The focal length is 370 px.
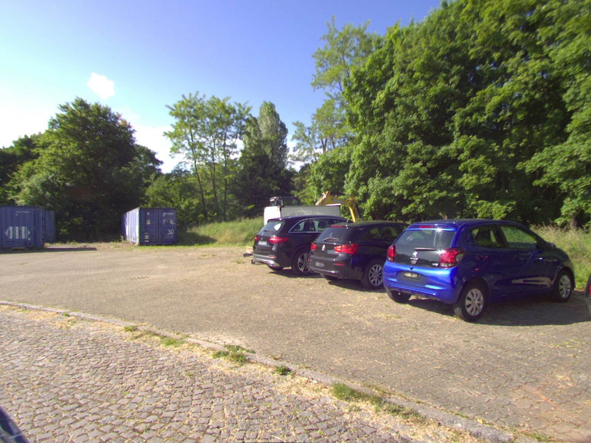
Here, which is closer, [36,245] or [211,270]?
[211,270]

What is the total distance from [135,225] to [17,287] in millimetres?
17411

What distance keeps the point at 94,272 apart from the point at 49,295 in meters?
4.68

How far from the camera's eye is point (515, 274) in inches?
232

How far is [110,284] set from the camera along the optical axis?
9.79 metres

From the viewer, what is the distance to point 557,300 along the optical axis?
6689 mm

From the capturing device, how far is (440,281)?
218 inches

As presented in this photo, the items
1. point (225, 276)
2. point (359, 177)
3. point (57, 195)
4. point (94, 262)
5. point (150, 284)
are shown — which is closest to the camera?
point (150, 284)

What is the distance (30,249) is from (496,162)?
2660 cm

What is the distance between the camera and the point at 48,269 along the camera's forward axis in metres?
13.3

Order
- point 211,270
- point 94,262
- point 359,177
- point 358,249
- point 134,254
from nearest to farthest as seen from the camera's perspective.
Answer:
point 358,249 → point 211,270 → point 94,262 → point 134,254 → point 359,177

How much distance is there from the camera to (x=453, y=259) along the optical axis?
5.35m

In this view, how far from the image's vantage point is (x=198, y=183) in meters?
40.7

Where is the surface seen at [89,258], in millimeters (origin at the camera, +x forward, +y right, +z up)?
(17215, -9881, -1749)

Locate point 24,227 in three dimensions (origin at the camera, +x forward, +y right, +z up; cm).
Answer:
(2108, -1607, -32)

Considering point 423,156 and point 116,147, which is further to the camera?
point 116,147

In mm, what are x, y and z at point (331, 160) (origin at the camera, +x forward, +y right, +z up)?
(29499, 2796, 4699)

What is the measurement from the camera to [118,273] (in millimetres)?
12301

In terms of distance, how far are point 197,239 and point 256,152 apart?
19.7 m

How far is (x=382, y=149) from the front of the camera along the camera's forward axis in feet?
78.2

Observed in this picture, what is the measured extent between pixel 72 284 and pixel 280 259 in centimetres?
573

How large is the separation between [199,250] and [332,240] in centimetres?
1544
